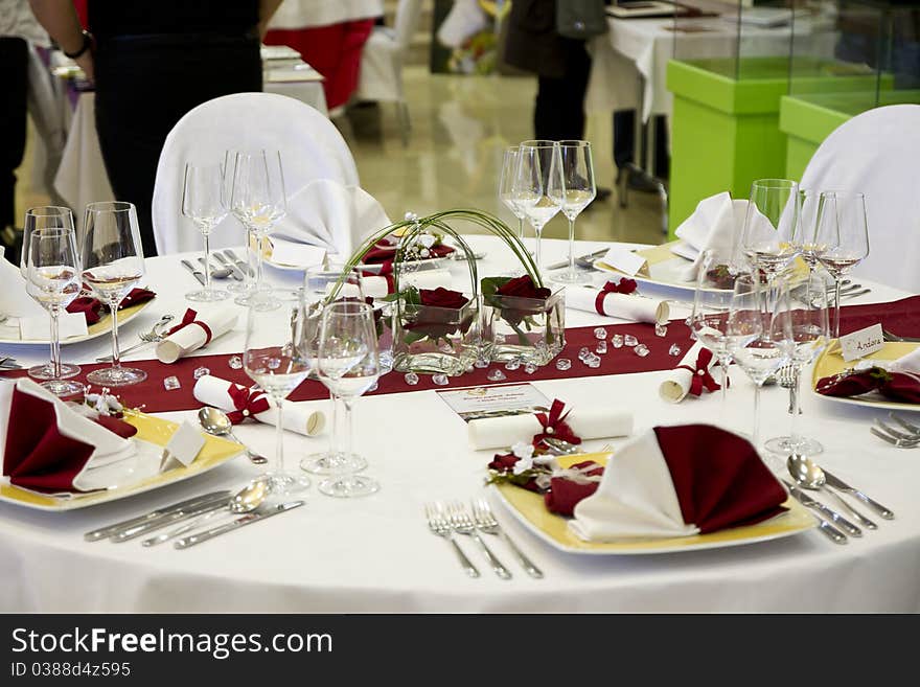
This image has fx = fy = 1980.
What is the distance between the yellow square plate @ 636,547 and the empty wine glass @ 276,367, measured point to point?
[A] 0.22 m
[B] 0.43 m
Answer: B
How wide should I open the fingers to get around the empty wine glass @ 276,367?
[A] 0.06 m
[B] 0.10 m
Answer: A
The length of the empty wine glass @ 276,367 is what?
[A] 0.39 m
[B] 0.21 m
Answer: B
